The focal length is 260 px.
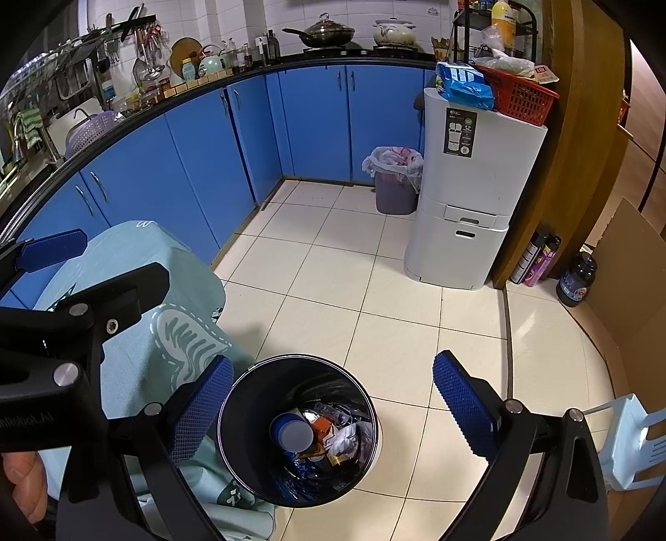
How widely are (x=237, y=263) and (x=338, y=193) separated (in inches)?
27.92

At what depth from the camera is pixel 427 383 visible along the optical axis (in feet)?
2.410

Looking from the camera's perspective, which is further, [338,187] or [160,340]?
[338,187]

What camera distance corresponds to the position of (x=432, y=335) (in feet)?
2.763

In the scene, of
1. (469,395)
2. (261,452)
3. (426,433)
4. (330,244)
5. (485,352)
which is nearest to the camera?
(469,395)

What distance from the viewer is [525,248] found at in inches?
29.97

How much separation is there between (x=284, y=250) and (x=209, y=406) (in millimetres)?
1114

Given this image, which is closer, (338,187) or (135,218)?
(135,218)

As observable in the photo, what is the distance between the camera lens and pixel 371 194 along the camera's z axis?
4.607 feet

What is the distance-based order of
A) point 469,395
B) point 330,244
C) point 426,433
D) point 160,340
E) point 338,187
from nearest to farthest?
1. point 469,395
2. point 160,340
3. point 426,433
4. point 330,244
5. point 338,187

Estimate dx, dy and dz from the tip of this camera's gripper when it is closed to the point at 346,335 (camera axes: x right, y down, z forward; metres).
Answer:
(0.045, 0.147, 0.742)

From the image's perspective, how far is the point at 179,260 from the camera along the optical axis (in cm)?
33.2

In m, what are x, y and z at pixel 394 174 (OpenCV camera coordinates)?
(0.284, -0.492, 1.076)

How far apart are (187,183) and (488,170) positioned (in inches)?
40.77

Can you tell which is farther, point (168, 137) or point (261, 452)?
point (168, 137)

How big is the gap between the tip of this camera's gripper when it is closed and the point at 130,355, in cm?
24.1

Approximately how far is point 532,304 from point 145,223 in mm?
1278

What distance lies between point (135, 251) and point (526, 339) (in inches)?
45.32

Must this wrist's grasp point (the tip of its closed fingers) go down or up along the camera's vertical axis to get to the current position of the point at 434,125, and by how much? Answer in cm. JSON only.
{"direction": "up", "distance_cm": 45.0}

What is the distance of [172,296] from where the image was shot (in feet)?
0.911

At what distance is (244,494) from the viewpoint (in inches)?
11.19

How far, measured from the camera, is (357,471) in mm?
398

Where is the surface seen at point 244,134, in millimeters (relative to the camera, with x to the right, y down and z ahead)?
(-429, -723, 1048)

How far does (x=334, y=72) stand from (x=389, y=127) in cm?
40.8

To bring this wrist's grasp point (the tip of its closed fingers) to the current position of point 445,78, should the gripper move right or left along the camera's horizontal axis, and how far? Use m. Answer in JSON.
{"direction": "right", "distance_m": 0.269}

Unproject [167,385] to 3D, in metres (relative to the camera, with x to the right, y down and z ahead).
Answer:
(-0.202, 0.126, 0.246)

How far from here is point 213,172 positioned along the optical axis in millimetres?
952
